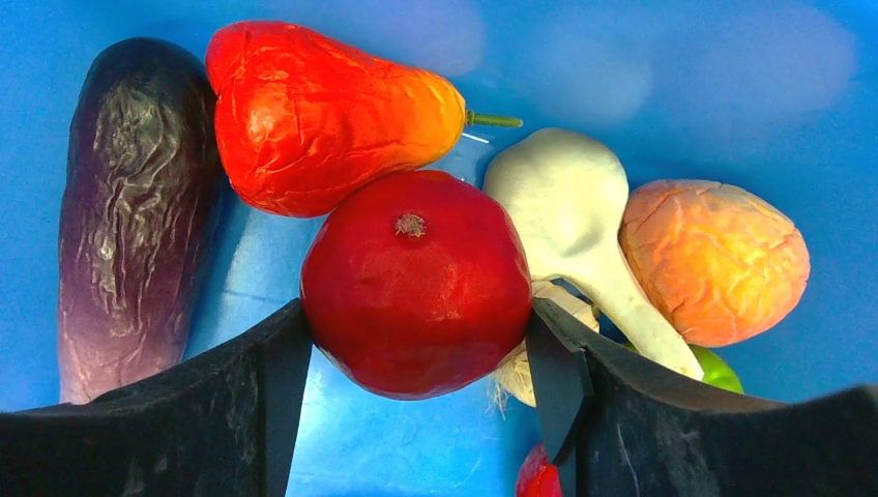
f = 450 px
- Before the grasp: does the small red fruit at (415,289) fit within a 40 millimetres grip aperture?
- No.
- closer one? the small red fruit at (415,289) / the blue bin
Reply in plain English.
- The small red fruit is closest.
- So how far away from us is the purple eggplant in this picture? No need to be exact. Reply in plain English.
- The depth is 126 millimetres.
